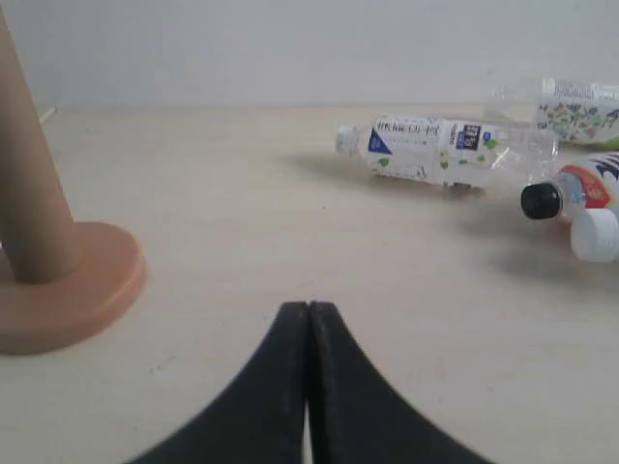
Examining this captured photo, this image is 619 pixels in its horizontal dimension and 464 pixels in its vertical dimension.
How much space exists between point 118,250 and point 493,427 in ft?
0.98

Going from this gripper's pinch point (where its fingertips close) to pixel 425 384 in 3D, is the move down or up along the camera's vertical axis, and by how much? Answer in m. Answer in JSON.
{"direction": "down", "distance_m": 0.080}

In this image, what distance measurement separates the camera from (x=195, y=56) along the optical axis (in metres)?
0.64

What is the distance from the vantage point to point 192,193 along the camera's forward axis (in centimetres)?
50.3

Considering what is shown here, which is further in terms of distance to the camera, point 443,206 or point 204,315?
point 443,206

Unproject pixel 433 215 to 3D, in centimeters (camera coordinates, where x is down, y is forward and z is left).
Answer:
(0.5, 46.1, -12.2)

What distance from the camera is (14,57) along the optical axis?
0.922ft

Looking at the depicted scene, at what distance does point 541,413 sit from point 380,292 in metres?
0.13

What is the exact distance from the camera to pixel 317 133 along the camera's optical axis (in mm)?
614

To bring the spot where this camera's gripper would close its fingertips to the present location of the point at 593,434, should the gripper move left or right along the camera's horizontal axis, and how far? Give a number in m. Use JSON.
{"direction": "right", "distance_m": 0.164}

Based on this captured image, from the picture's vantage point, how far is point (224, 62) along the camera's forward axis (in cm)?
63.9

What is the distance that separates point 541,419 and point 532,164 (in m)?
0.23

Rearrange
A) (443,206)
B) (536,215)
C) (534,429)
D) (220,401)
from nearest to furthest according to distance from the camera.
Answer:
(220,401) → (534,429) → (536,215) → (443,206)

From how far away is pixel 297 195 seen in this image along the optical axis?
0.50 meters

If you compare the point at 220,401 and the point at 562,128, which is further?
the point at 562,128

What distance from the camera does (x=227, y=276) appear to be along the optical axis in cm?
39.6

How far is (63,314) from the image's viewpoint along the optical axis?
0.33 meters

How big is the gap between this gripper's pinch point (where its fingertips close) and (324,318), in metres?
0.02

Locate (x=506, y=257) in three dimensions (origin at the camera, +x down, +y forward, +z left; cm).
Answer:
(4.0, 40.8, -16.9)

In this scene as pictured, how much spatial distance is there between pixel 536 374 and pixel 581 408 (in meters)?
0.03

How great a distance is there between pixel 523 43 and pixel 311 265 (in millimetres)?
440

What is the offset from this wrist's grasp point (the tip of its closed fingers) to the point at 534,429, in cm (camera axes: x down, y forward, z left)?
(9.7, 16.3, -13.1)

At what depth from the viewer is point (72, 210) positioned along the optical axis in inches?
18.98

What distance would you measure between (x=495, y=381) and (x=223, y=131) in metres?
0.45

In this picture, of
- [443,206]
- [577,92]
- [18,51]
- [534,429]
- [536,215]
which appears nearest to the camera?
[534,429]

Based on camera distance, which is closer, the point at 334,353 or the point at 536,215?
the point at 334,353

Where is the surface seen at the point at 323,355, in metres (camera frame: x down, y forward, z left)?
(0.027, 0.090, -0.003)
